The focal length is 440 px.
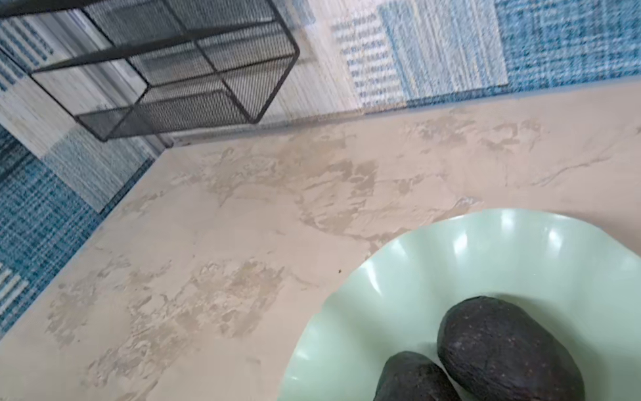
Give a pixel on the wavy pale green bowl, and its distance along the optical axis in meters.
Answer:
[625,294], 0.198 meters

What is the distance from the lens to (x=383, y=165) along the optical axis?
1.613 ft

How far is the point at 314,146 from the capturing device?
59.7 centimetres

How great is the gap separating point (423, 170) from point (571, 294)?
0.787 feet

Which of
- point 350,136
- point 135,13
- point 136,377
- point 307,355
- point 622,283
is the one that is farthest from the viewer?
point 135,13

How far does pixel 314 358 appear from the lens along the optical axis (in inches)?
11.15

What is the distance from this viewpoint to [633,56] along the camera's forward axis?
413 mm

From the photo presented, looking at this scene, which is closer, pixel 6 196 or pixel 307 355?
pixel 307 355

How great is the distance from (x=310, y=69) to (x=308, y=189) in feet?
0.585

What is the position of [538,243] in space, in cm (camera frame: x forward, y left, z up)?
(24.6, -13.0, -2.4)

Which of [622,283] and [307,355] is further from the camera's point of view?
[307,355]

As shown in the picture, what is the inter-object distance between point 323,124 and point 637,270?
0.469 metres

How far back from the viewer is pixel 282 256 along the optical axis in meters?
0.468

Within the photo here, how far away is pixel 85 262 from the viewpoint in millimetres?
683

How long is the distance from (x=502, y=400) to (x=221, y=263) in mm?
361

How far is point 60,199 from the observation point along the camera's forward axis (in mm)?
789

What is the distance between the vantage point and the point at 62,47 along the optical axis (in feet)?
2.646

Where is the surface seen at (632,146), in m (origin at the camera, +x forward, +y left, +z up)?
(0.336, -0.257, 0.042)
